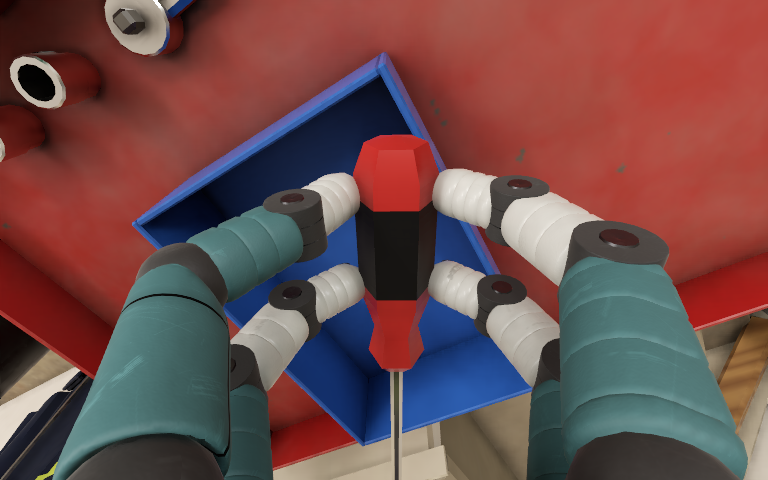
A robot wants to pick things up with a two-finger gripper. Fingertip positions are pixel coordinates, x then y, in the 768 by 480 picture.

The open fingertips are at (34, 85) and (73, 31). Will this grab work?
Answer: Yes

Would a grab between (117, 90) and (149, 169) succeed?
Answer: No

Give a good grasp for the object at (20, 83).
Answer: [[46, 29], [95, 120]]

